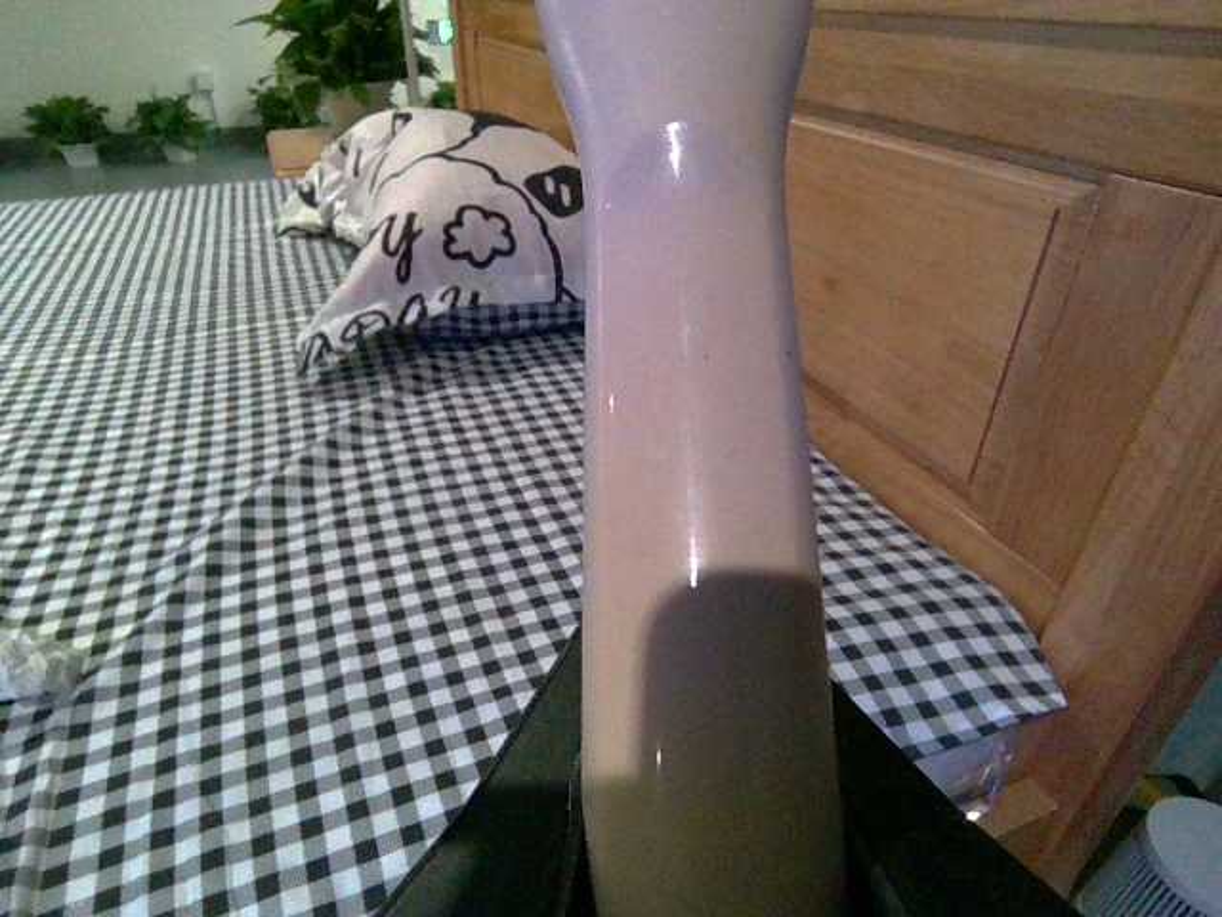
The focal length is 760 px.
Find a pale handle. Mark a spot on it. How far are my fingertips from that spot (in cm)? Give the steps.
Where the fingertips would meet: pixel (671, 638), depth: about 10.0 cm
Pale handle: pixel (697, 287), depth: about 8.2 cm
Forward = object depth - fingertip depth = 8.2 - 10.0 = -1.8 cm
Right of the fingertips: about 0.1 cm
Down from the fingertips: about -4.2 cm
Straight-line distance = sqrt(forward^2 + right^2 + down^2) = sqrt((-1.8)^2 + 0.1^2 + (-4.2)^2) = 4.6 cm
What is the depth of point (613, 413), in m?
0.081
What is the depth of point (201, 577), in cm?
48.7
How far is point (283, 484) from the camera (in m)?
0.576
